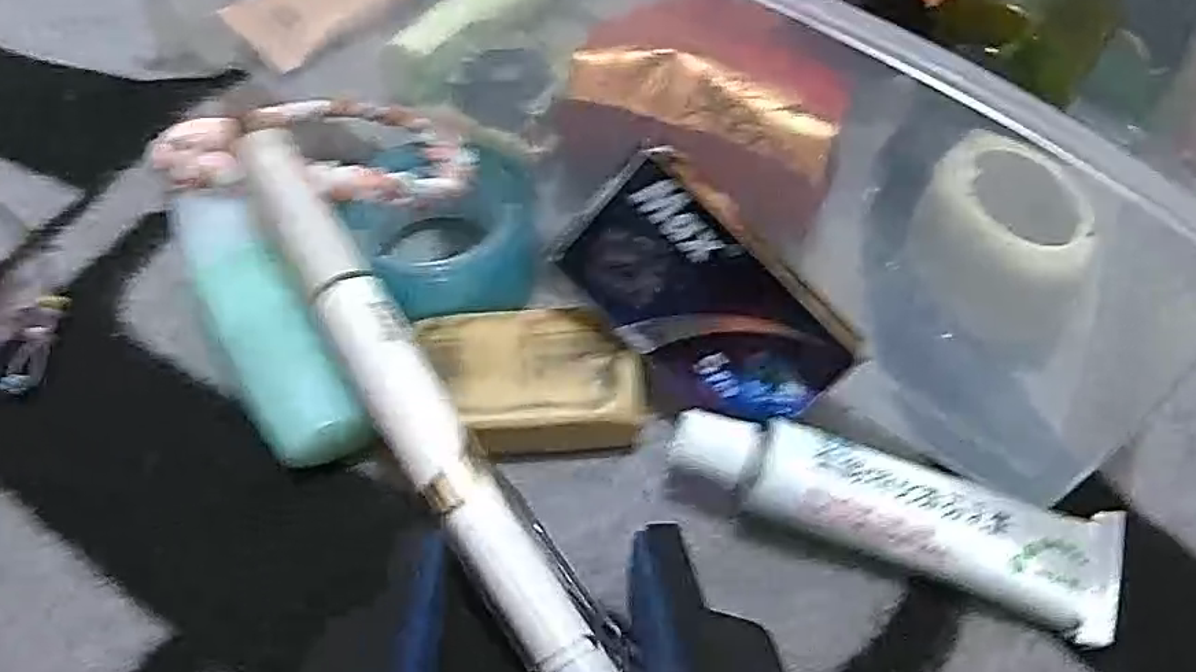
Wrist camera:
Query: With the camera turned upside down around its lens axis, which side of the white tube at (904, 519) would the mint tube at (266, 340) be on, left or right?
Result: right
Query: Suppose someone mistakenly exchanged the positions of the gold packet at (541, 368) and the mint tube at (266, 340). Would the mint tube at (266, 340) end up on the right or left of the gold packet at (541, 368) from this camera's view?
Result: right
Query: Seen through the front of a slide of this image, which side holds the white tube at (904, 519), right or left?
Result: right
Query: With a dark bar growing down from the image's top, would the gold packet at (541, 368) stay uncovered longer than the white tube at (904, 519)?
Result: no
